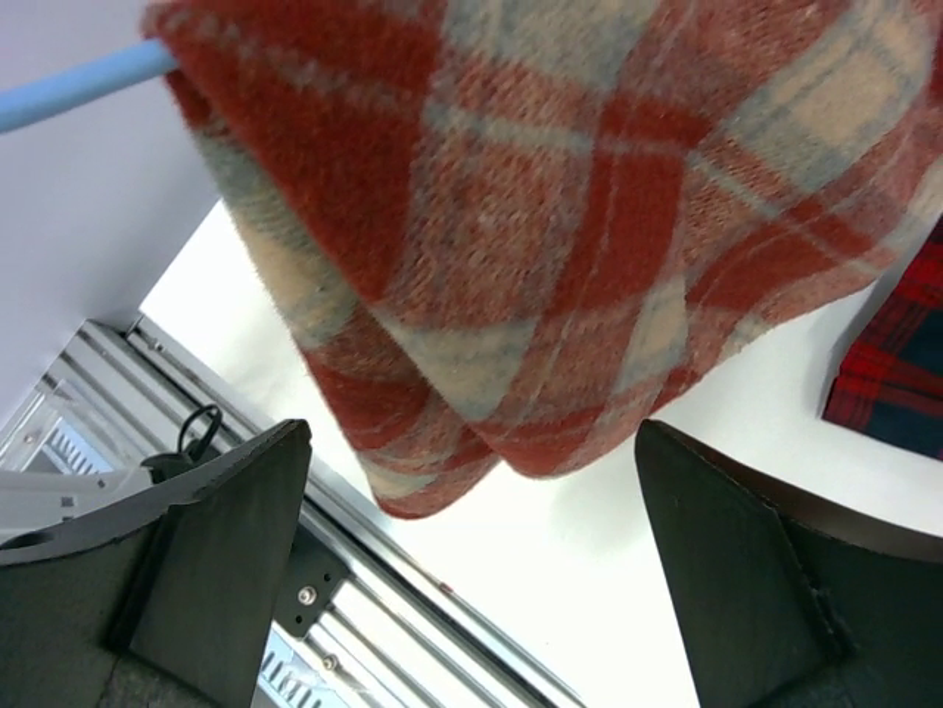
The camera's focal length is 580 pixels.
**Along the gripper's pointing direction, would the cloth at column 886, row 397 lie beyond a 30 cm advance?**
no

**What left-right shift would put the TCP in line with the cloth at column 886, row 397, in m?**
Probably 0.277 m right.

